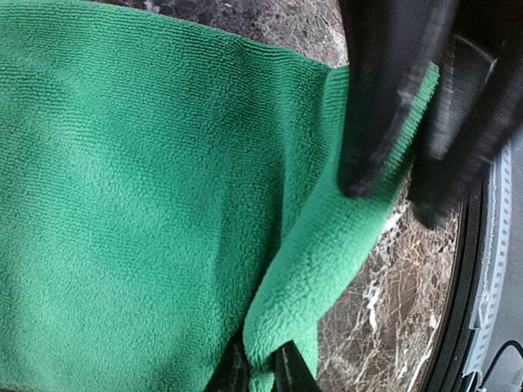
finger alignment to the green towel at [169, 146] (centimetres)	3.2 to the left, then 6.5 up
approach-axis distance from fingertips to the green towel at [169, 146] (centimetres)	2.8
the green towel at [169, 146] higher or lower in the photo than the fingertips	higher
